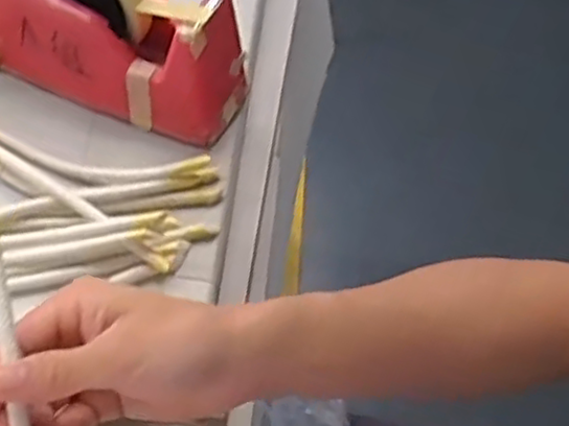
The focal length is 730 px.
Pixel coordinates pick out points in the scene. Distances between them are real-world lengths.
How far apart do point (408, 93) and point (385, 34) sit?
0.291 m

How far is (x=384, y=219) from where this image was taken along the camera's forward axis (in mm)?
2135

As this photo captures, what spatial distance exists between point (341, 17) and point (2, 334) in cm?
141.1

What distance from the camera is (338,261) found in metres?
2.121

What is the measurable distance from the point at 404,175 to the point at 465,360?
1714mm

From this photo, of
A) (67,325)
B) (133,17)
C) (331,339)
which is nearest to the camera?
(67,325)

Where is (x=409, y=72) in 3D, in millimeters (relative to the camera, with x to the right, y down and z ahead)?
(315, -356, 1958)

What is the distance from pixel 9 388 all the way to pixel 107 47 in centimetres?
27.5

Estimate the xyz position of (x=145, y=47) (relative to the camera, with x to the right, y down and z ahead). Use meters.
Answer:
(-0.104, -0.123, 0.550)

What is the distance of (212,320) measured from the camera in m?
0.354

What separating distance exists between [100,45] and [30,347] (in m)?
0.248

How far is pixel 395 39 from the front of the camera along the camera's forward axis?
1798mm

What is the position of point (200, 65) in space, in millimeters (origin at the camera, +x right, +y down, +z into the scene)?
(-58, -100, 502)

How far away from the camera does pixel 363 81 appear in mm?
1898

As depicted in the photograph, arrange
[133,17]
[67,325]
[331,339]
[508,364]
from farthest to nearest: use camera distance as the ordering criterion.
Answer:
[133,17] > [508,364] > [331,339] > [67,325]

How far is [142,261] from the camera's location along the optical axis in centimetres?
46.7

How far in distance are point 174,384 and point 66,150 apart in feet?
0.900

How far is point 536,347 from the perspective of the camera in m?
0.427

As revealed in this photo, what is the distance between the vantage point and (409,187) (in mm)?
2155

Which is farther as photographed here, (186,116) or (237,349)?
(186,116)

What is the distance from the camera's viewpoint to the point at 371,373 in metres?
0.398

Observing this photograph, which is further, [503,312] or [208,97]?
[208,97]

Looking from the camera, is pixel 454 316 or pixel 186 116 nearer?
pixel 454 316
